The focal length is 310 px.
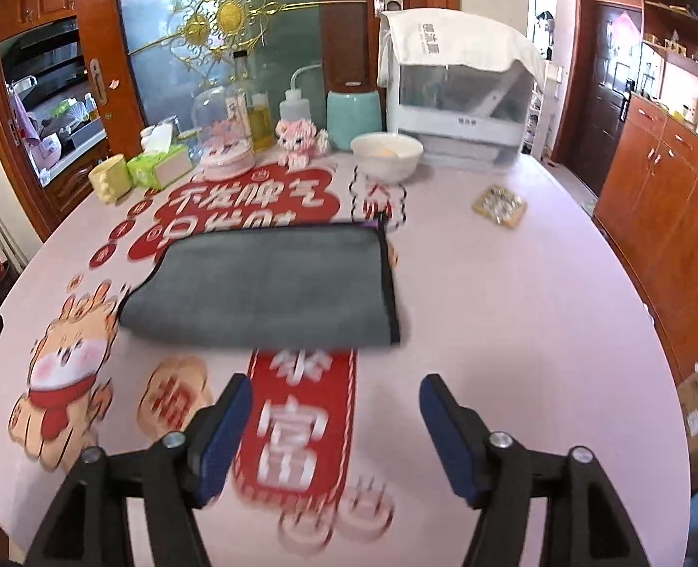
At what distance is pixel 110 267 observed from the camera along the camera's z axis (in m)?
0.366

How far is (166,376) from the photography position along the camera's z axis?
25.1 centimetres

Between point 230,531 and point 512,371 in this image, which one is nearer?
point 230,531

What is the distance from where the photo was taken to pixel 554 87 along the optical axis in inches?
75.38

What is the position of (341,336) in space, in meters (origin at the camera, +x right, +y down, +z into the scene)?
(-0.006, 0.047, 0.266)

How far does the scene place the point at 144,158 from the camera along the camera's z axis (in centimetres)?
50.1

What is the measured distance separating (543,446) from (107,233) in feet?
2.323

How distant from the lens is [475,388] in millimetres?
243

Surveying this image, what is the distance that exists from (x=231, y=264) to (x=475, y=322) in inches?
11.12

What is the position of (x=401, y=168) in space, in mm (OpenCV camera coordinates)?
(81, -175, 438)

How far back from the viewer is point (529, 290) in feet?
1.047

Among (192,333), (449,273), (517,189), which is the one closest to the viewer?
(192,333)

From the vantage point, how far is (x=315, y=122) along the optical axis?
0.620 metres

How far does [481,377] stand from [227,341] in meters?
0.240

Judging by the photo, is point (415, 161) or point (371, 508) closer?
point (371, 508)

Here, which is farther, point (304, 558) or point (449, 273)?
point (449, 273)

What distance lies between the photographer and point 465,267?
0.346 m

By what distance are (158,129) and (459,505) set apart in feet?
2.567

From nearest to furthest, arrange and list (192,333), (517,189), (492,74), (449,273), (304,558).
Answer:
(304,558), (192,333), (449,273), (492,74), (517,189)

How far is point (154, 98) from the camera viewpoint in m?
0.584

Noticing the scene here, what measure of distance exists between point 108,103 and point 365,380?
3.265 feet

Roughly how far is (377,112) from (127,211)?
0.532m

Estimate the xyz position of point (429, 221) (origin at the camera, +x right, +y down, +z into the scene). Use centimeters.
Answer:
(11.3, -8.7, 41.0)
